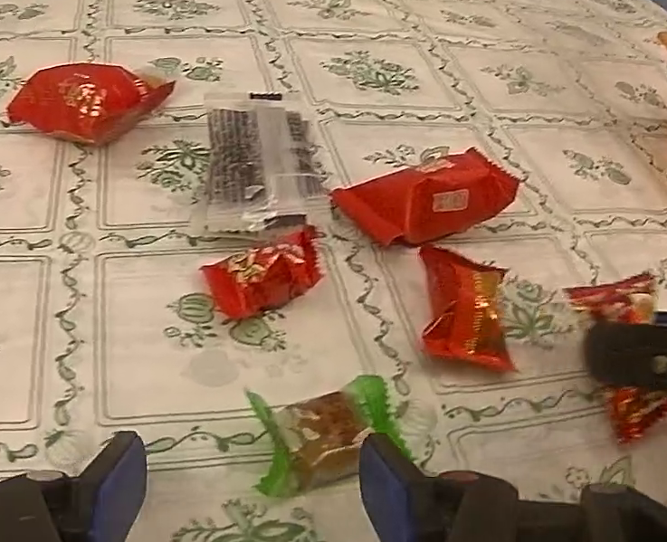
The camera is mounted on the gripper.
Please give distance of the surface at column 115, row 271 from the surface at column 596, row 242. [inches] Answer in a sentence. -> The straight-line distance between the surface at column 115, row 271 and the surface at column 596, row 242 is 7.8 inches.
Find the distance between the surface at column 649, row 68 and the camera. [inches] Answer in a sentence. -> The estimated depth of the surface at column 649, row 68 from the camera is 17.8 inches.
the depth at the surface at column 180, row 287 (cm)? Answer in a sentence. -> In camera coordinates, the surface at column 180, row 287 has a depth of 22.1 centimeters.
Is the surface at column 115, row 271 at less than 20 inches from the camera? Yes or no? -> Yes.
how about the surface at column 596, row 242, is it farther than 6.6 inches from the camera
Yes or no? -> Yes.
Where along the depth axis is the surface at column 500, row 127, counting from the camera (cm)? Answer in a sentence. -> The depth of the surface at column 500, row 127 is 34.1 centimeters.
